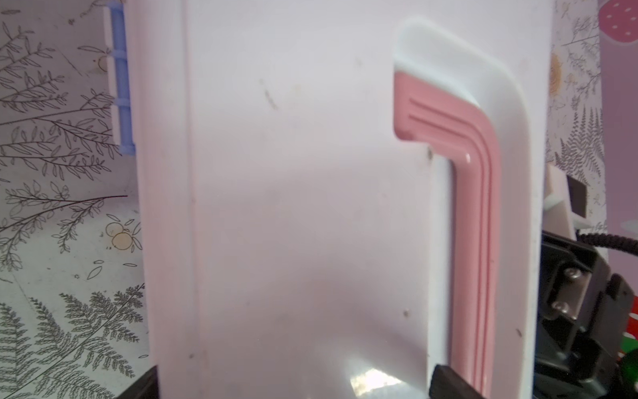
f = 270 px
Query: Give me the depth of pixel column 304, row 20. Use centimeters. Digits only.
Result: 6.7
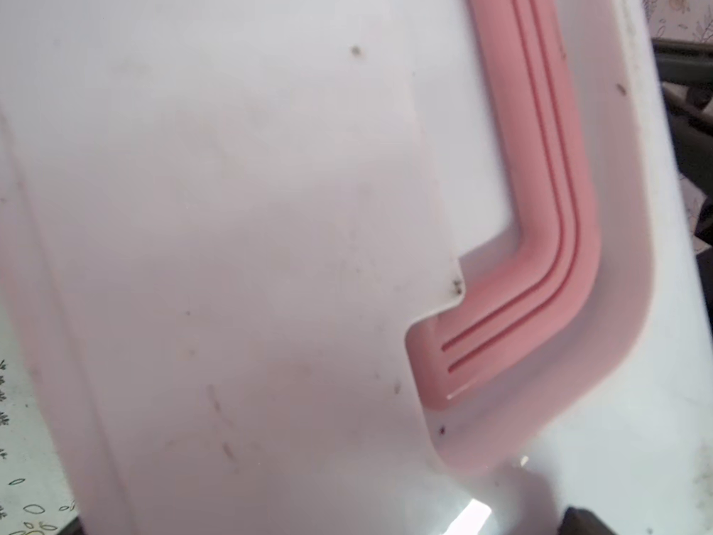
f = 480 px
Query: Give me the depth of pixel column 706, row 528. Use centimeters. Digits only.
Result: 11.0
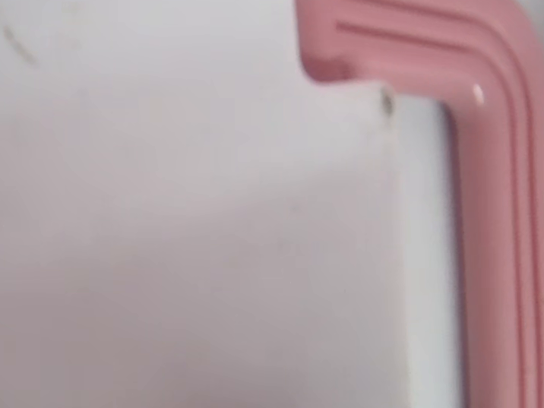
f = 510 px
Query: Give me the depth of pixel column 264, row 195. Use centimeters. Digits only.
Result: 6.7
